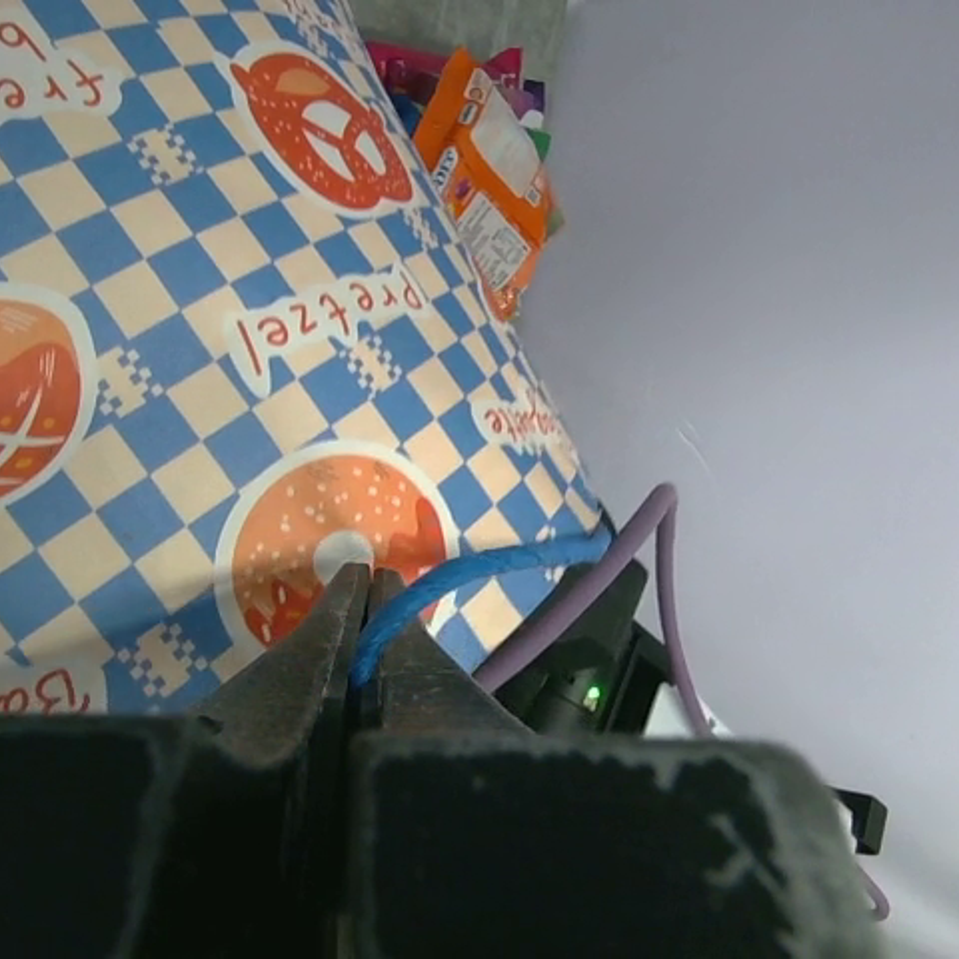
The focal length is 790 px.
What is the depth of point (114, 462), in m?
0.179
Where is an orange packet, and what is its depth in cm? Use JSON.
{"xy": [480, 158], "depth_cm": 54.7}
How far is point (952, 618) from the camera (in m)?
0.743
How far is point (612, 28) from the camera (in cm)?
85.2
